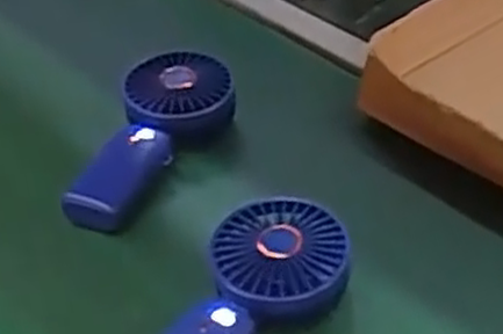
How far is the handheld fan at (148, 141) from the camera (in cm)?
65.3
